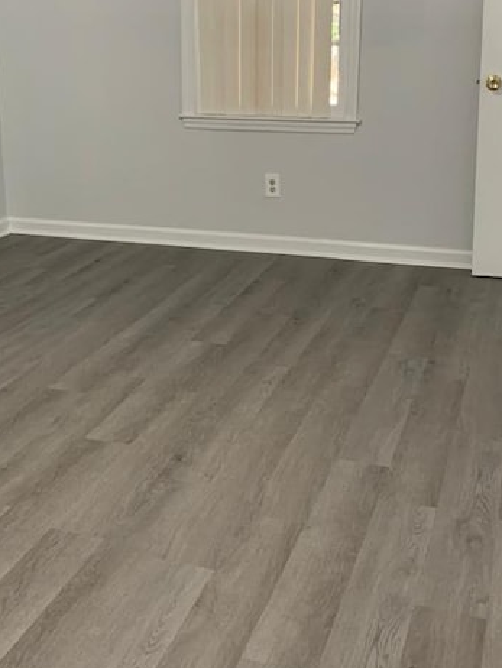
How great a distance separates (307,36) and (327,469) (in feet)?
8.39

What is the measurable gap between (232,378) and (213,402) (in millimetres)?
213

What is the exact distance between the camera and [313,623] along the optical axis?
81.0 inches

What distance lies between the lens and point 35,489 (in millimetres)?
2547

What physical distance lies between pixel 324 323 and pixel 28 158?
7.54 ft

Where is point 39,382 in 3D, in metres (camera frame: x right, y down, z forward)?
(-0.75, 0.17, 3.23)

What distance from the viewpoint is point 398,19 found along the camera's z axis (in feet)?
14.2

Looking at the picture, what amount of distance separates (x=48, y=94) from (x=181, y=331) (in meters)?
2.02

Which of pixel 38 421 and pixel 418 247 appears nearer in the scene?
pixel 38 421

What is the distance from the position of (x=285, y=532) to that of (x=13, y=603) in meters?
0.69

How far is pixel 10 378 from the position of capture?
128 inches

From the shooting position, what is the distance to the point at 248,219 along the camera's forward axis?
487 cm

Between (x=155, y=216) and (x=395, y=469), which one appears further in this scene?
(x=155, y=216)

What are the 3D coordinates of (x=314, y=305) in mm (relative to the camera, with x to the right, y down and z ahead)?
(274, -127, 4023)

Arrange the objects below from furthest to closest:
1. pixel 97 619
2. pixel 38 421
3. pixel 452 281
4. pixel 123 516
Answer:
pixel 452 281, pixel 38 421, pixel 123 516, pixel 97 619

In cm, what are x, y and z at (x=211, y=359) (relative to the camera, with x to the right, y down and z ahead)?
(-15, 9, 344)

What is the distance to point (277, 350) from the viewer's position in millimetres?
3524

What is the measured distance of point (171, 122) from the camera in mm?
4804

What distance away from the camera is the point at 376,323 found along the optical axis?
12.6 ft

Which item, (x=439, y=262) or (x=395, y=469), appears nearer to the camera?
(x=395, y=469)

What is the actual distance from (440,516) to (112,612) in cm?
90

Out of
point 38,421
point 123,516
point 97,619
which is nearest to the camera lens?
point 97,619

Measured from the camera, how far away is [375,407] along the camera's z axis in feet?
10.0
